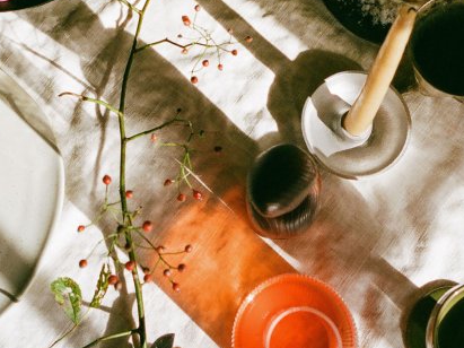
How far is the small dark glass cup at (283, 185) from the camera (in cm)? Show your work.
Endpoints: (283, 143), (283, 237)
Physical span ≈ 10.7 cm
Span in pixels = 237 - 143 = 94 px
Focal length ≈ 620 px
Depth = focal length × physical span / span in pixels = 620 × 10.7 / 94 = 70.6 cm
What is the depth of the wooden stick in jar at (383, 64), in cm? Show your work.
Endpoints: (409, 6), (351, 138)
Physical span ≈ 13.6 cm
Span in pixels = √((409 - 351)² + (138 - 6)²) = 144 px
Depth = focal length × physical span / span in pixels = 620 × 13.6 / 144 = 58.6 cm
